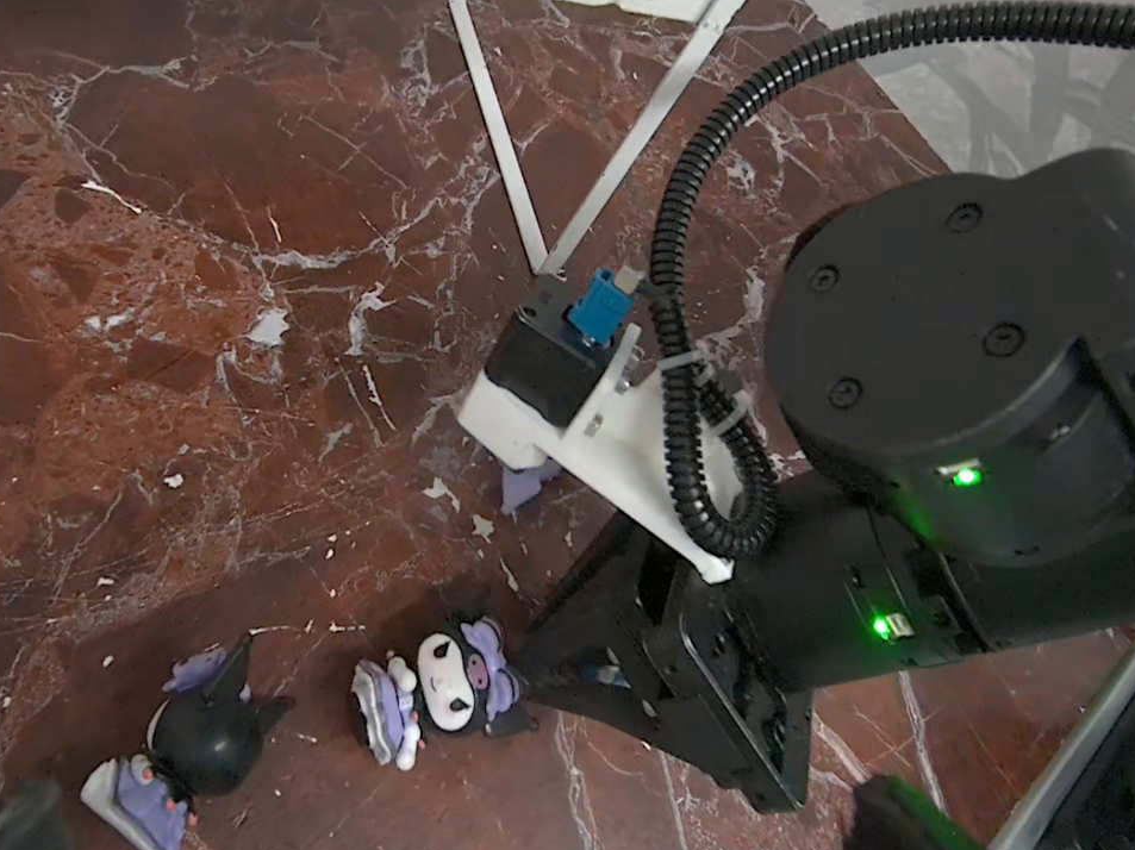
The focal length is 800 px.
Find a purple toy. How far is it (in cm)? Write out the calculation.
Position in the image: (457, 685)
Endpoints: (361, 718), (509, 669)
Apparent span = sqrt((509 - 361)^2 + (718 - 669)^2) = 156 px
Real span: about 5.4 cm
Depth = focal length * real span / apparent span = 800 * 5.4 / 156 = 27.7 cm
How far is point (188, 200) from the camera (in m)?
0.375
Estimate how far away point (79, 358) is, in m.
0.321
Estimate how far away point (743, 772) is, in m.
0.224
